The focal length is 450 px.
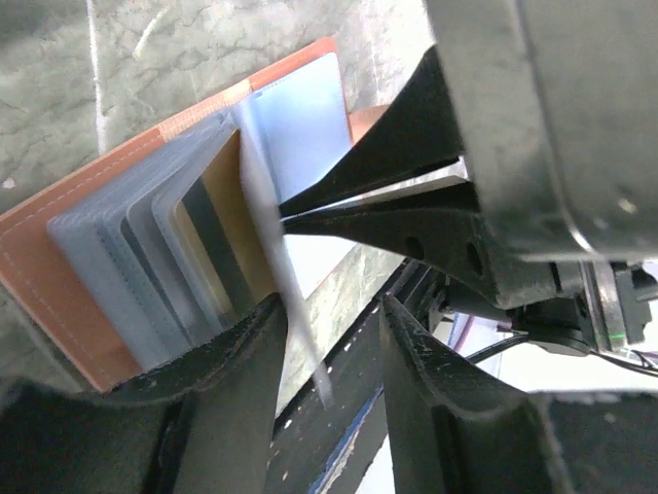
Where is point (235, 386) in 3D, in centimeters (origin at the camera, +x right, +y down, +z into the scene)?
(-1.7, 2.6, 8.5)

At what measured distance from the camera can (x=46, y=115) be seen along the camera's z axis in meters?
0.12

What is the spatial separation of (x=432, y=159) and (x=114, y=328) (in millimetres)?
100

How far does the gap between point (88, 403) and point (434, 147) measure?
0.08 metres

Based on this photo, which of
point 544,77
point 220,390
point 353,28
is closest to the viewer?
point 544,77

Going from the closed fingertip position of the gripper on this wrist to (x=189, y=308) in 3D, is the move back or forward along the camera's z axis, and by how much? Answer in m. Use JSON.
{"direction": "back", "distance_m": 0.024}

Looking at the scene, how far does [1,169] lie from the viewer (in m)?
0.11

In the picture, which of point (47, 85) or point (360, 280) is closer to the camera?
point (47, 85)

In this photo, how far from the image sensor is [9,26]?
10.6 cm

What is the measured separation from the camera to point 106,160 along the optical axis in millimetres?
127

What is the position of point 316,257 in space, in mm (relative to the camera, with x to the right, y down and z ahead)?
(-6, 5, 226)

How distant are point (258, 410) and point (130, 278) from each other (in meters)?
0.05

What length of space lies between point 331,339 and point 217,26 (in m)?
0.17

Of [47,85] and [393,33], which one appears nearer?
[47,85]

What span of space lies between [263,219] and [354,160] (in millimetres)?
38

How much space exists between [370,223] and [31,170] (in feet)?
0.30

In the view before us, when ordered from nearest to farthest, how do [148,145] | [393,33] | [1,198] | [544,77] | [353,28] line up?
[544,77] < [1,198] < [148,145] < [353,28] < [393,33]

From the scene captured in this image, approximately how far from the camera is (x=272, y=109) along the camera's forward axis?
17.7 cm

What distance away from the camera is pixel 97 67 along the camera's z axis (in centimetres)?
12.3

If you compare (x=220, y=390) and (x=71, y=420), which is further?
(x=220, y=390)

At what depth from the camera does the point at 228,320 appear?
5.25 inches

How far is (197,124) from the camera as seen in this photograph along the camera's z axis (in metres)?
0.15

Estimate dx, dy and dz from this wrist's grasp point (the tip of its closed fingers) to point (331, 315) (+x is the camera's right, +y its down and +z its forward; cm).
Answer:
(0.1, 2.0, 10.2)

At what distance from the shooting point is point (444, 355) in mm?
90

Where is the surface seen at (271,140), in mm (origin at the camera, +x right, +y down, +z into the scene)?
(-23, -43, 181)

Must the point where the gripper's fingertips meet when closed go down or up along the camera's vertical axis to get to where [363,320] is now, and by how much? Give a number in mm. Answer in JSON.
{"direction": "down", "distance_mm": 29}

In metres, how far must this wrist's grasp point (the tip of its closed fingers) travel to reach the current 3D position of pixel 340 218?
0.03
